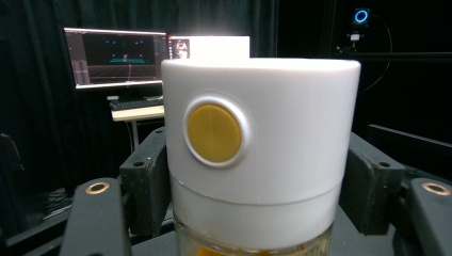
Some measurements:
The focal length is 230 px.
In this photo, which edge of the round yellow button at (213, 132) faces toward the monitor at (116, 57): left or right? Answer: left
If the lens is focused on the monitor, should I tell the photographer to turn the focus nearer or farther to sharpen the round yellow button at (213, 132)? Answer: nearer
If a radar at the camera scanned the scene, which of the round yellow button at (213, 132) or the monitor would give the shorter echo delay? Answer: the round yellow button
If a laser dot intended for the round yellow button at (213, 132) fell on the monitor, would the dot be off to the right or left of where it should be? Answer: left
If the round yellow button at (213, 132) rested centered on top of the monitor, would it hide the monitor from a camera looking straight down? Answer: no
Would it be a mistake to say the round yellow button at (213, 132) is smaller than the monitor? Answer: no
